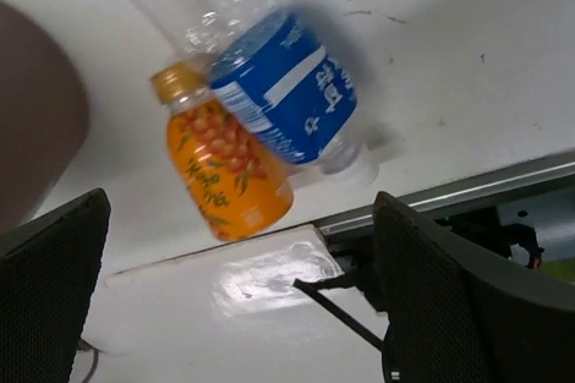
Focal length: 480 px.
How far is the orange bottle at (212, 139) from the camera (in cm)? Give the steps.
Physical span ≈ 11.6 cm
Edge pixels: (171, 67), (263, 228)
Span in pixels = sqrt((263 - 171)^2 + (228 - 67)^2) = 185 px
Distance from the camera = focal length * physical span / span in pixels = 480 * 11.6 / 185 = 30.1 cm
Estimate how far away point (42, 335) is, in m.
0.105
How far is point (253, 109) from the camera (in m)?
0.256
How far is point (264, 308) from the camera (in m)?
0.492
